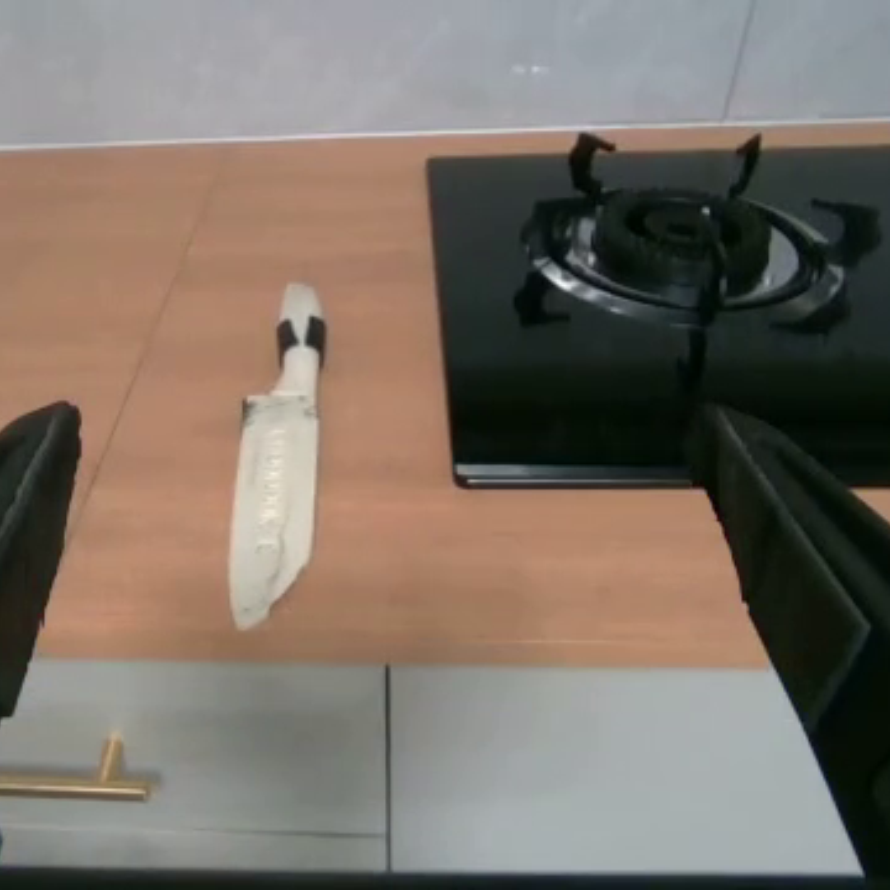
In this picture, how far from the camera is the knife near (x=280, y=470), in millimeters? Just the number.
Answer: 413
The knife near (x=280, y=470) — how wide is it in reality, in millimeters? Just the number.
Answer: 43
